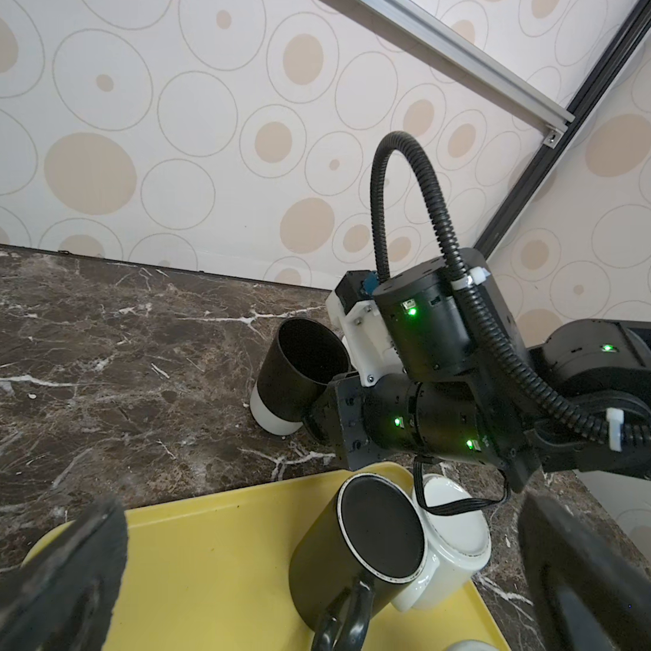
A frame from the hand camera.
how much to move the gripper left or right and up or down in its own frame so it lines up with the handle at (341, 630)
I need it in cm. The sideways and vertical offset from the gripper's axis to the handle at (341, 630) is 1.4 cm right and 20.8 cm down.
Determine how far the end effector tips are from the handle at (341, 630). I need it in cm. 22.3 cm from the fingertips.
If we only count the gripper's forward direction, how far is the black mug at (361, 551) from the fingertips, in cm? 11.5 cm forward.
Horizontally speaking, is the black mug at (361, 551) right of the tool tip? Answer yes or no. Yes.
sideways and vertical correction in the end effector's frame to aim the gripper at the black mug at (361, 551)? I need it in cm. To line the gripper up with the black mug at (361, 551) in its own frame, it should move 2.9 cm right and 18.9 cm down.
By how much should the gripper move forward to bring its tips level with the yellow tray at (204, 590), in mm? It's 120 mm.
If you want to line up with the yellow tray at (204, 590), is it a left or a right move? I'm going with left.
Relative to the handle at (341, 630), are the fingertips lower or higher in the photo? The fingertips are higher in the photo.
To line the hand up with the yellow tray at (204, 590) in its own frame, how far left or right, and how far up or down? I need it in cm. Move the gripper 9.0 cm left and 24.1 cm down.
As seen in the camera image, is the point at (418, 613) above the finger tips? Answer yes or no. No.
